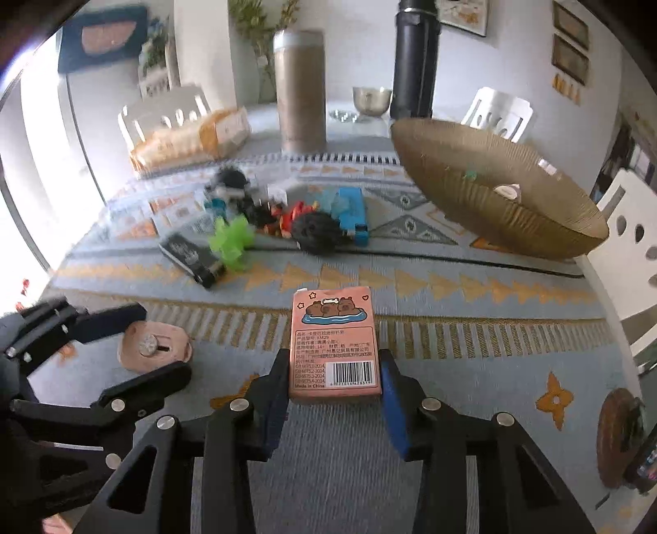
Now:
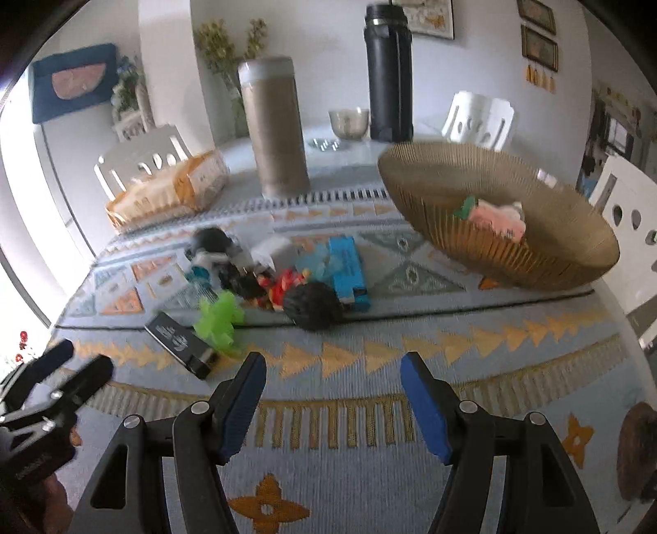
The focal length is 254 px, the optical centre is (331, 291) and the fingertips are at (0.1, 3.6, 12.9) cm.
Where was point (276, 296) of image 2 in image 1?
[285, 223]
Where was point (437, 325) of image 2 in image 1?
[427, 267]
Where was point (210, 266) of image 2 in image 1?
[228, 199]
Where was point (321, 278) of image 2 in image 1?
[328, 212]
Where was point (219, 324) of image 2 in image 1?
[230, 242]
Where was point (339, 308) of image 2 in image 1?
[341, 235]
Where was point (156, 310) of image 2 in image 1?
[170, 234]
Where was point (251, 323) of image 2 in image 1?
[259, 246]
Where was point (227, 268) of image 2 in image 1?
[244, 199]
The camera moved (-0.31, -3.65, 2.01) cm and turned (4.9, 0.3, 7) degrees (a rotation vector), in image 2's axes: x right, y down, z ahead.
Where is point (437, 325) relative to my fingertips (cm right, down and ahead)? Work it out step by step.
In image 1: (427, 267)
Lens distortion: too large to triangulate
Depth by eye ~ 16.9 cm
Right of the camera ~ 7.6 cm
Down from the camera ~ 2.4 cm
Offset = (right, down, depth) - fingertips = (7.6, 2.4, 16.9) - (0.1, 3.6, 12.9) = (7.5, -1.2, 4.0) cm
Would the fingertips close on that exact spot? no
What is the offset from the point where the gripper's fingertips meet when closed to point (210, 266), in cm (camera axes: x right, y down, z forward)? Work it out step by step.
In image 1: (228, 199)
Lens distortion: too large to triangulate
Depth by eye ~ 21.4 cm
Right of the camera ~ -11.1 cm
Down from the camera ~ -2.3 cm
Offset = (right, down, depth) - fingertips = (-11.1, -2.3, 21.4) - (0.1, 3.6, 12.9) = (-11.2, -5.9, 8.5) cm
Would the fingertips close on that exact spot? no
